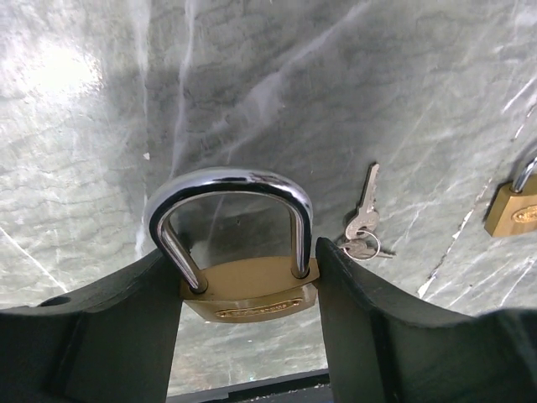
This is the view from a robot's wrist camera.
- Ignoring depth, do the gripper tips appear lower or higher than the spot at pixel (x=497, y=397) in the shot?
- higher
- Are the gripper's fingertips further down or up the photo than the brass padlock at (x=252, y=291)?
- up
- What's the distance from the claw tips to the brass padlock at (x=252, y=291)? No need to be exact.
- 27 mm
